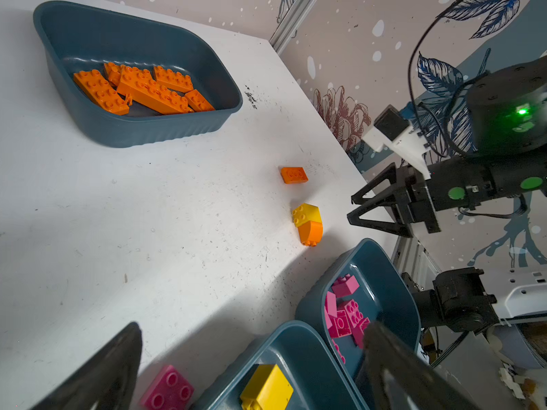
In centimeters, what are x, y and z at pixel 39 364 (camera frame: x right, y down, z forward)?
(-17.9, 11.4, 16.3)

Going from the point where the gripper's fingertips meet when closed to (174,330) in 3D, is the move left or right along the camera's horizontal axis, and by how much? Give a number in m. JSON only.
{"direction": "left", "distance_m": 0.093}

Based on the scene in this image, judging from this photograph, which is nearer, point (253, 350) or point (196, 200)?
point (253, 350)

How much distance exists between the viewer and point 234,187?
0.372 m

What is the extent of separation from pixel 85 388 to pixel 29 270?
0.197 meters

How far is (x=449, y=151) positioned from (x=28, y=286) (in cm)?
83.4

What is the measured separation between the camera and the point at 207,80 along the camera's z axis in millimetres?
408

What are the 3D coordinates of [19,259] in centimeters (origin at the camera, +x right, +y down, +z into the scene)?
(-21.6, 4.3, 17.7)

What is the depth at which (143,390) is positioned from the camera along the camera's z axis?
19.7 centimetres

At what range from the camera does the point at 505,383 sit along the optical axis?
68.6 centimetres

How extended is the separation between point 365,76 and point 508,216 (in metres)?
0.498

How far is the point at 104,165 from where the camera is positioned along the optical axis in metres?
0.253

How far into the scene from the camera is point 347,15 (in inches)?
26.06

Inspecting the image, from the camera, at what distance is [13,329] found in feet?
0.527

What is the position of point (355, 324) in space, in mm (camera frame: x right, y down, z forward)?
(126, 175, 380)

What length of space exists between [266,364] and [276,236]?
0.565ft

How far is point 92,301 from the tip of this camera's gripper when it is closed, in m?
0.190

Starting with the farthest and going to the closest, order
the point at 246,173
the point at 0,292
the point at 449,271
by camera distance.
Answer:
the point at 449,271 > the point at 246,173 > the point at 0,292

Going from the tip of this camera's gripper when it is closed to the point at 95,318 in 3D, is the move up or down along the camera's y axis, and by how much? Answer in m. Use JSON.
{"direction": "down", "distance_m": 0.046}

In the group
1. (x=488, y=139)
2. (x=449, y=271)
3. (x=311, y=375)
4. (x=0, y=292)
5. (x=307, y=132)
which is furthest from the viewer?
(x=307, y=132)

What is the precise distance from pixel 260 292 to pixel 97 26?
38.9cm

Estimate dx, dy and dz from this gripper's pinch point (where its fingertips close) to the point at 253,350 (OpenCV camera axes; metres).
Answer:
(-0.010, 0.081, 0.127)

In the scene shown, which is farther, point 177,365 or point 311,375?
point 311,375

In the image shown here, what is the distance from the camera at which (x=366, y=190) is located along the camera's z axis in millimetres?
383

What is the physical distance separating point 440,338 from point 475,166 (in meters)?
0.454

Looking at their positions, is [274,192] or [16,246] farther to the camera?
[274,192]

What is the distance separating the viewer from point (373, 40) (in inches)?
25.58
